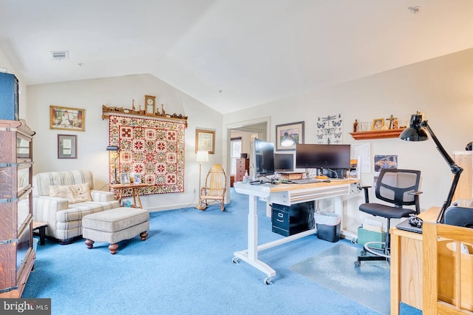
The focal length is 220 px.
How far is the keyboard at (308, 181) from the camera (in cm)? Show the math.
Edges: (292, 182), (320, 179)
Physical span ≈ 34.4 cm
Apparent span = √((320 − 292)² + (182 − 179)²) = 28 px
Distance = focal length × physical span / apparent span = 220 × 34.4 / 28 = 270.3 cm
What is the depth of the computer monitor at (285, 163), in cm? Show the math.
Edges: (274, 162), (294, 162)
Physical span ≈ 30.4 cm
Apparent span = 294 − 274 = 20 px
Distance = focal length × physical span / apparent span = 220 × 30.4 / 20 = 334.4 cm
